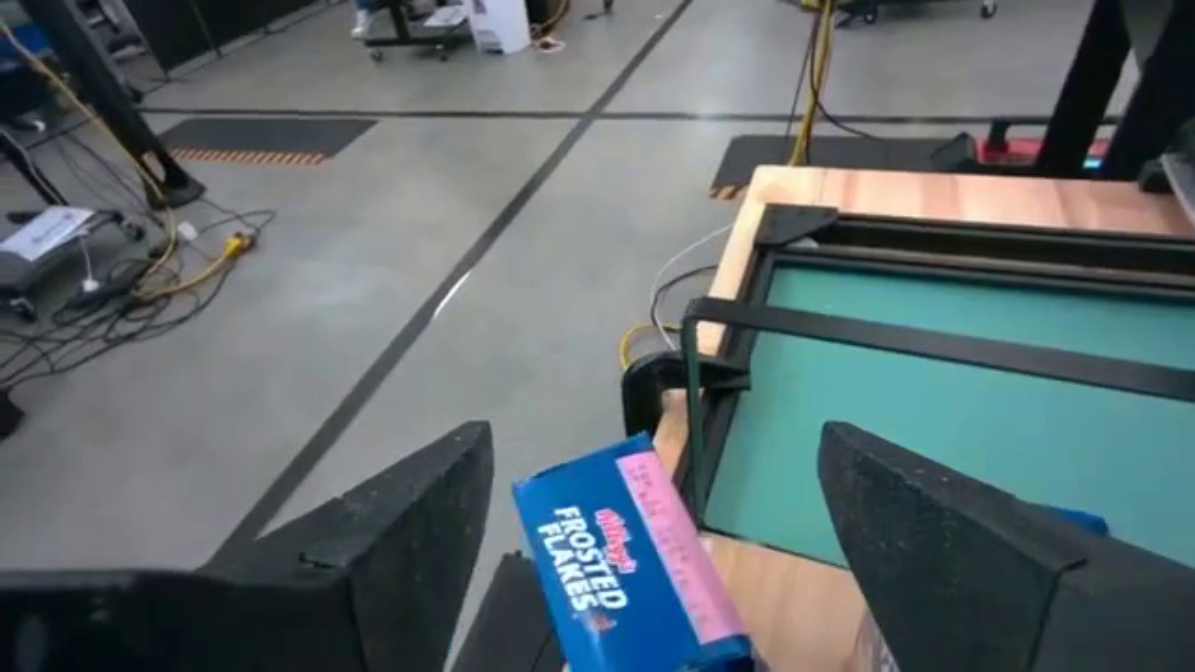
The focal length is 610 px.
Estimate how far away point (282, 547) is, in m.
0.06
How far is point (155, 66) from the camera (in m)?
4.27
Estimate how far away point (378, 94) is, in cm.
352.1
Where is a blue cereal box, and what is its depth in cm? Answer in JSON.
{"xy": [645, 618], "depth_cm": 13.4}
